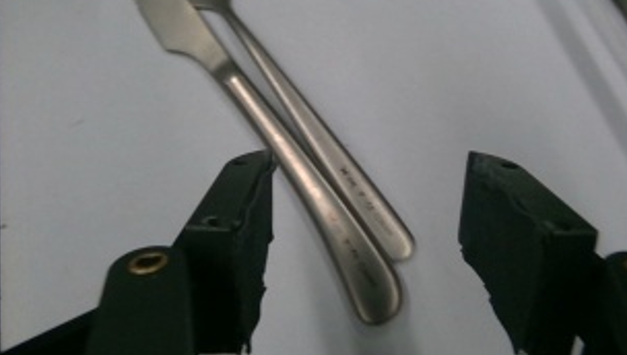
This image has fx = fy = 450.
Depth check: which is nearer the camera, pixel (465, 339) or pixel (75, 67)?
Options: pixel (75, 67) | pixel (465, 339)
pixel (465, 339)
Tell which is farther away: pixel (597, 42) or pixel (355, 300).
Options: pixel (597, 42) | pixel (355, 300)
pixel (597, 42)
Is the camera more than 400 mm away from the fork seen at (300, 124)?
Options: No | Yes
No
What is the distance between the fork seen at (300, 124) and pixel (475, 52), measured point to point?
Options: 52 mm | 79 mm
79 mm
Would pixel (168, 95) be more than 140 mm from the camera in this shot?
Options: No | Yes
Yes
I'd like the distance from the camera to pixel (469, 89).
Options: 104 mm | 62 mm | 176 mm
176 mm
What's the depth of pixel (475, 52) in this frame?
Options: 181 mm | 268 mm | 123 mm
181 mm
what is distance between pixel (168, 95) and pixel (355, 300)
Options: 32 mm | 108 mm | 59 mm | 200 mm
108 mm
